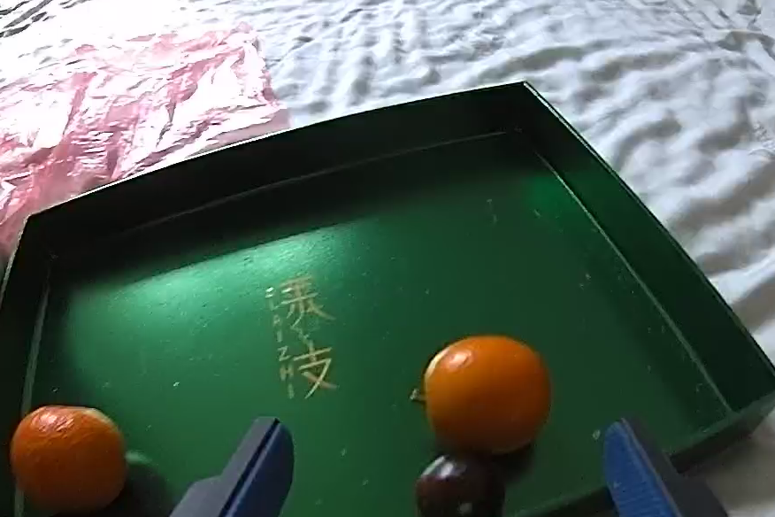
Say whether the smooth orange fruit @ (486,389) appears up or down from the dark round fruit @ (456,493) in the image.
Answer:
up
Fingers open to 3 centimeters. Is the smooth orange fruit @ (486,389) narrow enough for them? Yes or no?
Answer:
no
